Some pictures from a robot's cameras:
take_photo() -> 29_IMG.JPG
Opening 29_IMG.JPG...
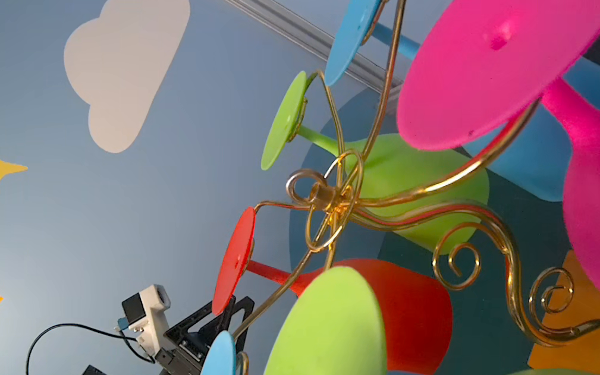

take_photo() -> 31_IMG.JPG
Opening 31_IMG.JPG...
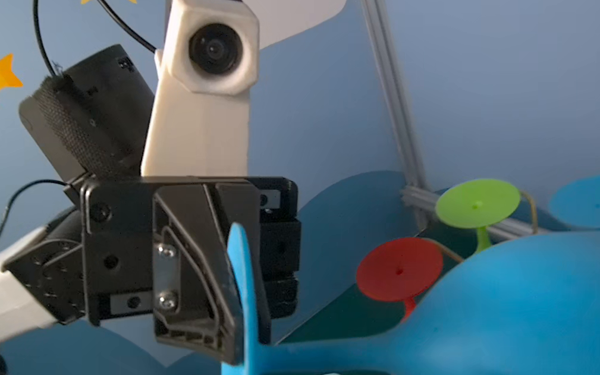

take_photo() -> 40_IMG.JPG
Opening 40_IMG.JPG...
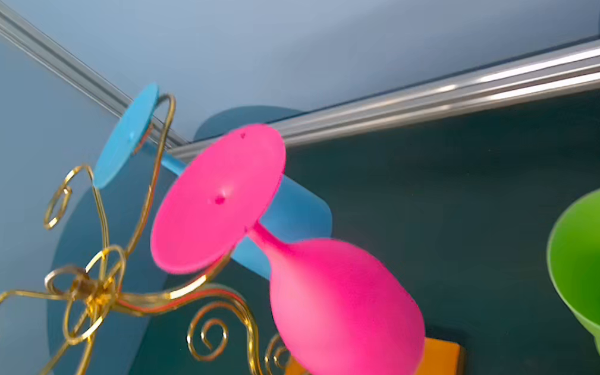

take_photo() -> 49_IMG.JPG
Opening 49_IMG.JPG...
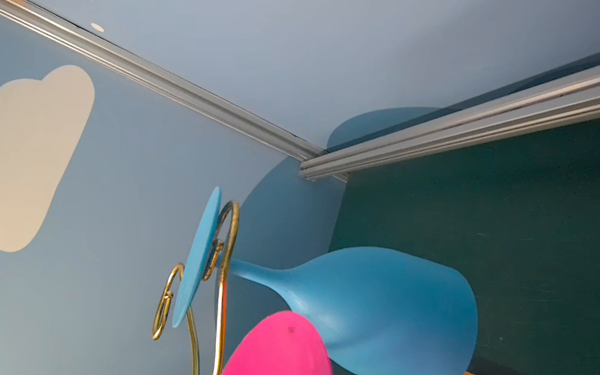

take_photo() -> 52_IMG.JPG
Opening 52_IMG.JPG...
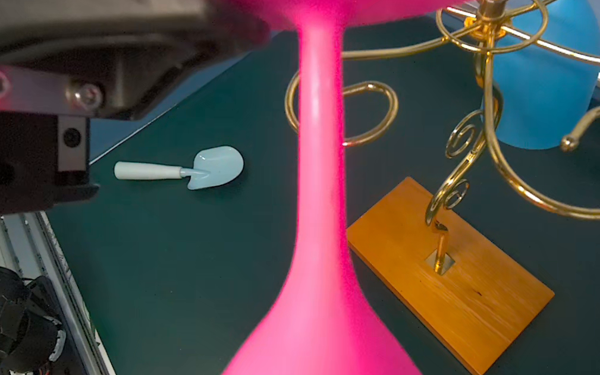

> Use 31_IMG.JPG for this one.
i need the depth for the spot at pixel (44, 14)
Approximately 62.2 cm.
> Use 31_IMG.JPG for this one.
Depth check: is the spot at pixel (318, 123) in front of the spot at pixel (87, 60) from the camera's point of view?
No.
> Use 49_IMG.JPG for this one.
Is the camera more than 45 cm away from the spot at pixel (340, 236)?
Yes.
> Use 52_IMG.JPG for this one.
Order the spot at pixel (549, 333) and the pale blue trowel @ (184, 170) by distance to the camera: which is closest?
Closer: the spot at pixel (549, 333)
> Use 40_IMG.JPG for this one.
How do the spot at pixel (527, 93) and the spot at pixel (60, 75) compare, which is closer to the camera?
The spot at pixel (527, 93) is closer to the camera.
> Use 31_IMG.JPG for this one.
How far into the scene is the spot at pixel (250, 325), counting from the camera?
Looks like 11.9 cm.
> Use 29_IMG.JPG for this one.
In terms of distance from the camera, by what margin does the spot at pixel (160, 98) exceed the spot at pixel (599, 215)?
62.2 cm more distance.
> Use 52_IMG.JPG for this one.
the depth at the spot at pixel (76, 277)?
57.5 cm, roughly.
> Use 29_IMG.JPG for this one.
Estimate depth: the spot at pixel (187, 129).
77.6 cm, roughly.
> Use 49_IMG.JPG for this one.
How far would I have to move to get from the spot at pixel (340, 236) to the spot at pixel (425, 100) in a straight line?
Straight line: 36.4 cm.
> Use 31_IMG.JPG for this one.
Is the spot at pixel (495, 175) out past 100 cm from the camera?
No.
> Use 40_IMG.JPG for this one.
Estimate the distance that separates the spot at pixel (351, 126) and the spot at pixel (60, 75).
The distance is about 56.8 cm.
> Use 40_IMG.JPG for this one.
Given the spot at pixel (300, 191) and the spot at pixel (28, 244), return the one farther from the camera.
I'd go with the spot at pixel (28, 244).
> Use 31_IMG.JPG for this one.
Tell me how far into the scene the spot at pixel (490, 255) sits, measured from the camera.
13.6 cm, roughly.
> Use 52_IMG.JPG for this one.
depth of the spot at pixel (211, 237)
Approximately 56.8 cm.
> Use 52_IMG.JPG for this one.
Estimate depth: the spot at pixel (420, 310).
43.5 cm or so.
